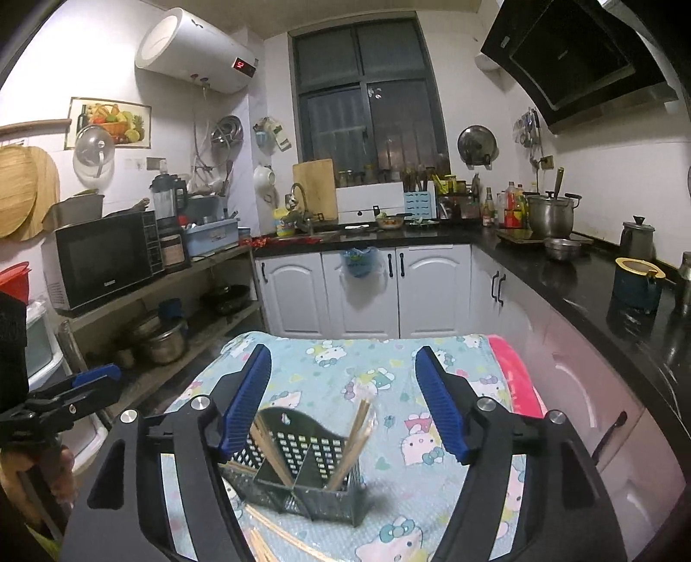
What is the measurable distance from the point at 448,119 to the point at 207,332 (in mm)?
2045

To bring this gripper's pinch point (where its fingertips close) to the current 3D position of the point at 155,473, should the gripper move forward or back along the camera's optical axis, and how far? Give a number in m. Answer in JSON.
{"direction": "back", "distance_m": 0.078}

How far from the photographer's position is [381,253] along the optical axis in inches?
54.39

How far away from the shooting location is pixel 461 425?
0.221 feet

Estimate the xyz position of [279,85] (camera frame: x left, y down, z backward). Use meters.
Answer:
(0.526, -1.624, -1.675)

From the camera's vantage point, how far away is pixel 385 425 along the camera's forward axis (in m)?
0.42

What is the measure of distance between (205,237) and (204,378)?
0.85 meters

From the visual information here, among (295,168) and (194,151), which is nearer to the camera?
(194,151)

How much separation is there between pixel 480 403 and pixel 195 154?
6.258ft

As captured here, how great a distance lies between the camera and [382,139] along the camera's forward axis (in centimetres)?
179.4

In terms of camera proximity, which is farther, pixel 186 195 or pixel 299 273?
pixel 299 273

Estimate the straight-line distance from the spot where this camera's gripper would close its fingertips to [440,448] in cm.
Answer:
34.9

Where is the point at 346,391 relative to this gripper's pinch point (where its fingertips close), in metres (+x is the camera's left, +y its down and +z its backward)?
(-0.005, 0.188, -0.392)

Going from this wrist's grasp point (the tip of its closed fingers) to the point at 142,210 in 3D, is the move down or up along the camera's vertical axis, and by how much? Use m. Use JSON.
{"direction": "up", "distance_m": 0.326}

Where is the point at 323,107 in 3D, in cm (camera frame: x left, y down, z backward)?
(16.8, -146.6, -185.4)

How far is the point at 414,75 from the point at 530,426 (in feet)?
7.52

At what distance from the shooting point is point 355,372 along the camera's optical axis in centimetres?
58.3

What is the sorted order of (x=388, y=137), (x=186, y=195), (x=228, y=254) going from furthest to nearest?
(x=388, y=137) → (x=228, y=254) → (x=186, y=195)

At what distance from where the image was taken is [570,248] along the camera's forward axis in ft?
1.91

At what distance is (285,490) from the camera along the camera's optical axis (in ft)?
0.75

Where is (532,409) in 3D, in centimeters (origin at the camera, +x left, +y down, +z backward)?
(-35.1, 23.3, -35.8)

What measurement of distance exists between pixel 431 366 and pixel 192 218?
57.82 inches

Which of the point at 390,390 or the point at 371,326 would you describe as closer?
the point at 390,390

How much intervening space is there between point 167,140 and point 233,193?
0.65 metres

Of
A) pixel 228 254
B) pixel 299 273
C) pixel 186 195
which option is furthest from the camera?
pixel 299 273

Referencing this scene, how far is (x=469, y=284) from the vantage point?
1.31m

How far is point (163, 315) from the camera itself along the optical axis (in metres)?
1.01
